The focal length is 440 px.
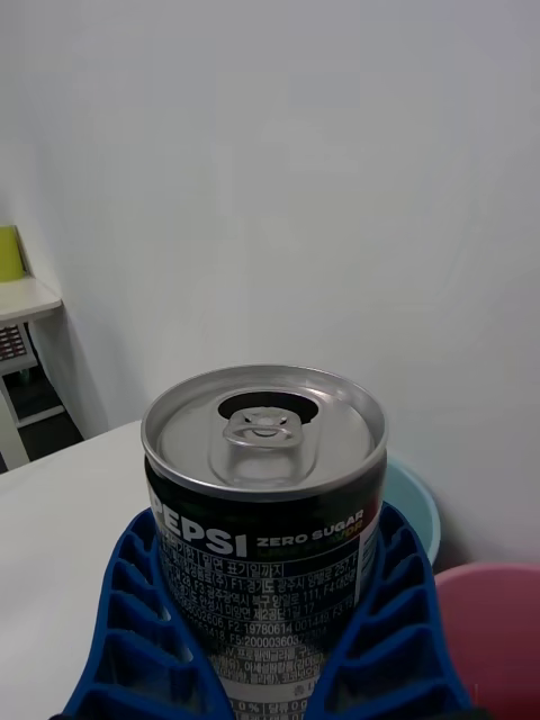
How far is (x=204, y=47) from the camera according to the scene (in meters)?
0.390

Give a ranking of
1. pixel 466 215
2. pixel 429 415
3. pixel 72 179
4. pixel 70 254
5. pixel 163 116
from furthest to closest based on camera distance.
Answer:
pixel 70 254
pixel 72 179
pixel 163 116
pixel 429 415
pixel 466 215

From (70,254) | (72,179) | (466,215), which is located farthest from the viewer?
(70,254)

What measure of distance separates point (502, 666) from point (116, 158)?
72.6cm

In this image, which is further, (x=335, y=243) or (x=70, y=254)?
(x=70, y=254)

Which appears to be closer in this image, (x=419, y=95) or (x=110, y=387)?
(x=419, y=95)

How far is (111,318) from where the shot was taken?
37.73 inches

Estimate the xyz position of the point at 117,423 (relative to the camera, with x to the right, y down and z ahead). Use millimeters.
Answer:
(-423, 172, 1265)

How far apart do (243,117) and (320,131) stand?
0.099 m

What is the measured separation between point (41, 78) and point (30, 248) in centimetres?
88.7

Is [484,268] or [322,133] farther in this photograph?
[322,133]

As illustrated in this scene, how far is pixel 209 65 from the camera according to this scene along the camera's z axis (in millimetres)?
391

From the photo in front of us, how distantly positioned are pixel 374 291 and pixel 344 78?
13.7 cm

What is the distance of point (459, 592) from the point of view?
0.248 m

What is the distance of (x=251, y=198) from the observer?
0.403 metres

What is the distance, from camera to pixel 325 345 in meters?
0.376

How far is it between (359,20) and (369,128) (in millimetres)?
57

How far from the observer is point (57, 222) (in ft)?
3.647

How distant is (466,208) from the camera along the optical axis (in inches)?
9.34

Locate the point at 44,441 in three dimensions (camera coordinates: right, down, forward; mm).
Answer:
(-1138, 403, 2264)

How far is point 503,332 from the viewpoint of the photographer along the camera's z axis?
240 mm

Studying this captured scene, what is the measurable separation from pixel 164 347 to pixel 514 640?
1.963ft

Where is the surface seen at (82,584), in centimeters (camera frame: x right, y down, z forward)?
(-22.4, 27.1, 53.6)
